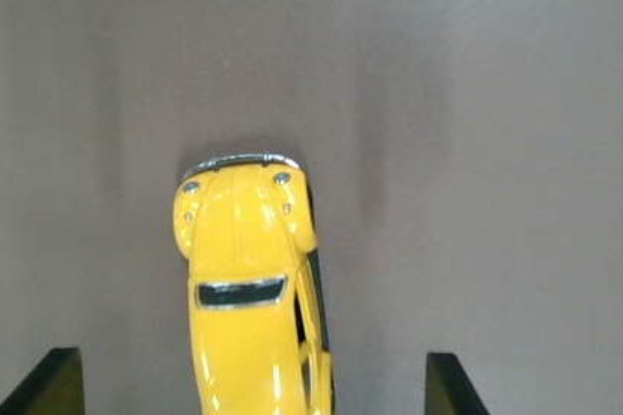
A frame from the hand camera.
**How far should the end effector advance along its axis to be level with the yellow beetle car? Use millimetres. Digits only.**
29

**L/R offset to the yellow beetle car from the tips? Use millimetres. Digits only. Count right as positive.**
-7

